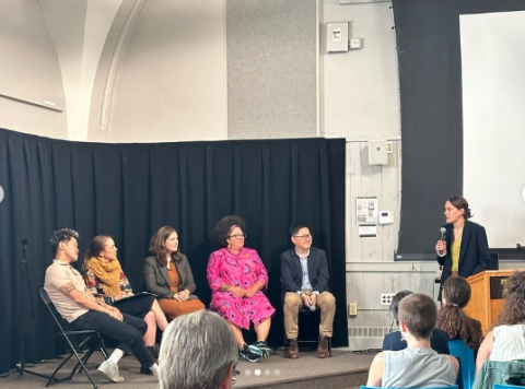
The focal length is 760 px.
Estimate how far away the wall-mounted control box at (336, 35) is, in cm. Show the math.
Opposite edges: (337, 22), (337, 52)
True span ≈ 29.0 cm
Span in the image = 52 − 22 = 30 px
Distance from the camera = focal length × true span / span in the image = 760 × 29.0 / 30 = 734.7 cm
